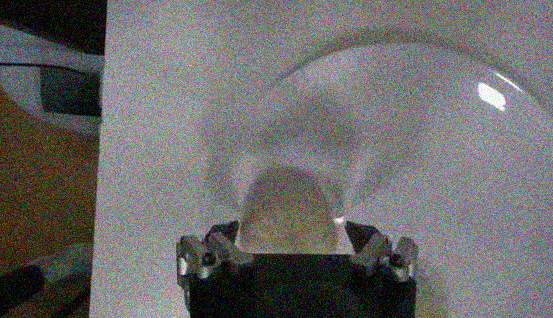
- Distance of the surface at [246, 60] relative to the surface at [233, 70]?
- 1.5 cm
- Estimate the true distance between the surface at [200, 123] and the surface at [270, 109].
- 6.9 cm
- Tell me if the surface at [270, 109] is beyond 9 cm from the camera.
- Yes
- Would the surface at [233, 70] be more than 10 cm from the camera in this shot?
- Yes
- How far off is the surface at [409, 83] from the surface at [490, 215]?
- 13.5 cm
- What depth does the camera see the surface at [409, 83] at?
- 23.2 cm
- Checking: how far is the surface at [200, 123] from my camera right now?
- 25.6 cm
